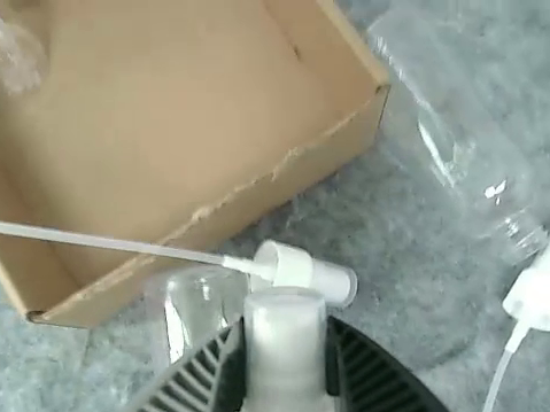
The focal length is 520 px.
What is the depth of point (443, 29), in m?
0.252
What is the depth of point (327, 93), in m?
0.238
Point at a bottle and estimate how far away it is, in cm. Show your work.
Location: (442, 134)
Endpoints: (374, 23), (523, 259)
Size in pixels = sqrt((523 - 374)^2 + (259 - 23)^2) = 279 px
Real size ≈ 13.4 cm
Distance from the camera = focal length * real size / size in pixels = 520 * 13.4 / 279 = 25.0 cm
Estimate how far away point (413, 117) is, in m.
0.243
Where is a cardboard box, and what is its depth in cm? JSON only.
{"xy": [181, 117], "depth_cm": 24.5}
